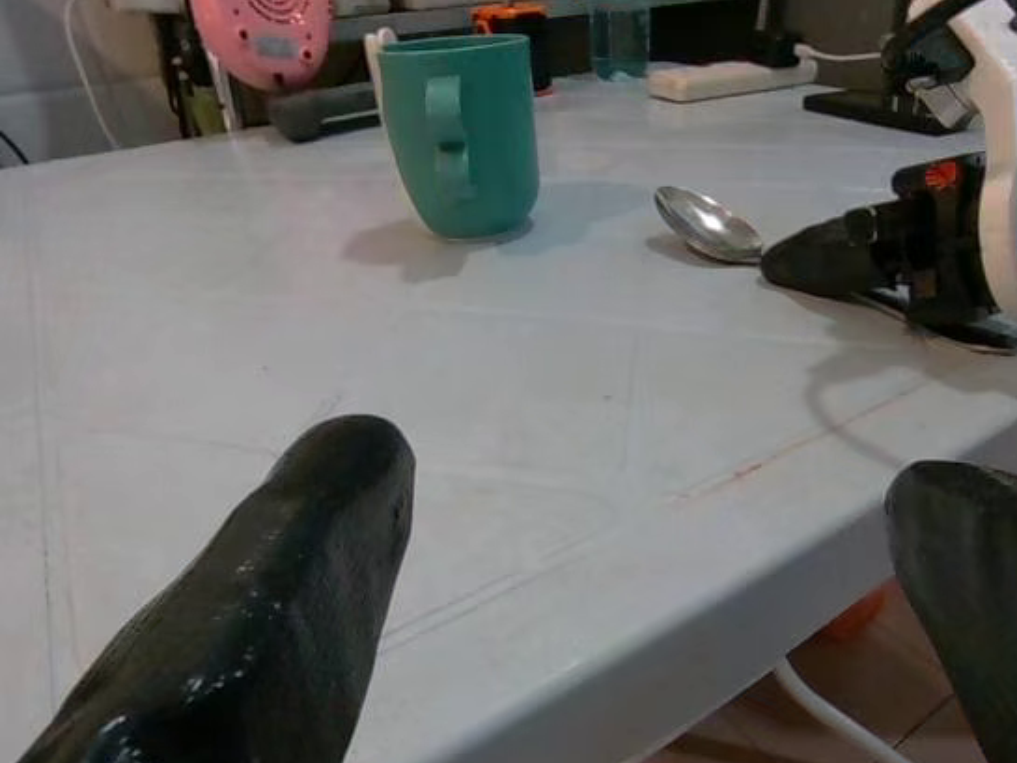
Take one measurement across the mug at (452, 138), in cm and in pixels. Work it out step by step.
Physical size ≈ 7.0 cm
Edge pixels: (390, 143), (534, 132)
Size in pixels = √((534 − 390)² + (143 − 132)²) = 144 px
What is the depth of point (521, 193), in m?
0.389
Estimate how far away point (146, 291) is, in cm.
37.0
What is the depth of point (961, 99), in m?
0.249
